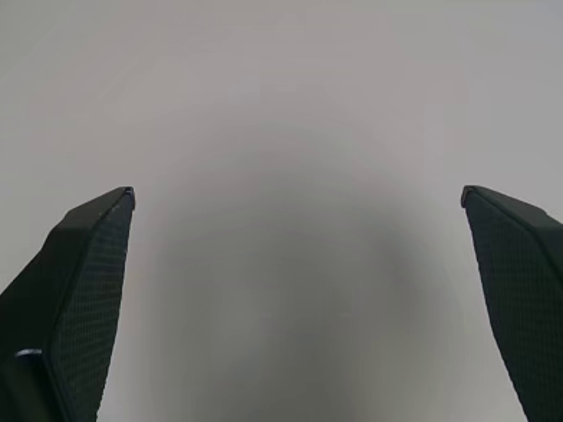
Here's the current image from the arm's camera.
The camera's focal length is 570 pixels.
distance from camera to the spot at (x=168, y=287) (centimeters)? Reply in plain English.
Looking through the camera, the spot at (x=168, y=287) is about 22.2 centimeters away.
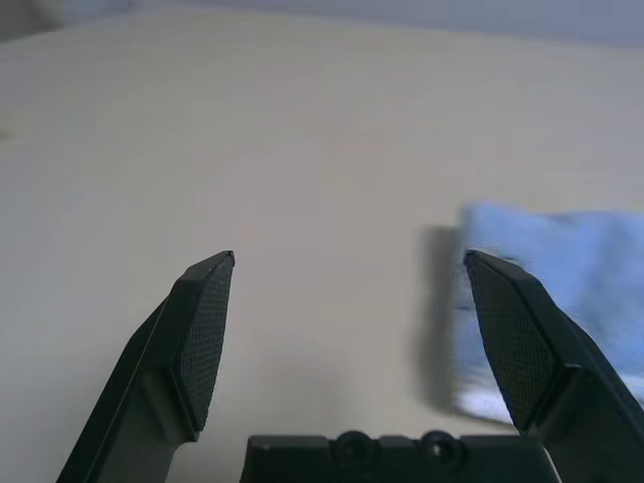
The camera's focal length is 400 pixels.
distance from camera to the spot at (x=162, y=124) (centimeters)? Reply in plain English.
Looking through the camera, the spot at (x=162, y=124) is about 43.0 centimeters away.
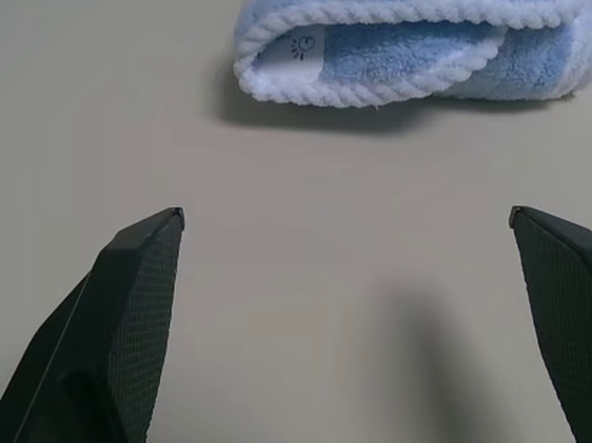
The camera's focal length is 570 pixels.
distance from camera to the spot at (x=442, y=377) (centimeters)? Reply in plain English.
Looking through the camera, the spot at (x=442, y=377) is about 15.3 centimeters away.
